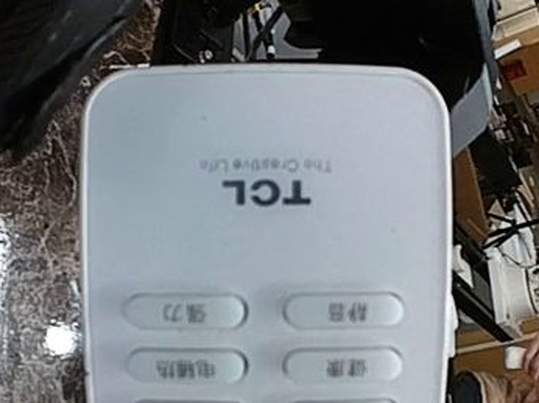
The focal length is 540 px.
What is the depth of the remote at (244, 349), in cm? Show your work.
Physical size ≈ 5.5 cm
Opposite edges: (86, 351), (447, 348)
Size in pixels = √((447 − 86)² + (351 − 348)²) = 361 px
Depth = focal length × physical size ÷ size in pixels = 540 × 5.5 ÷ 361 = 8.2 cm
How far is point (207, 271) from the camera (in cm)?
7.5
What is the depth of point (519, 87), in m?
4.717
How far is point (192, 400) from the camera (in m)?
0.076
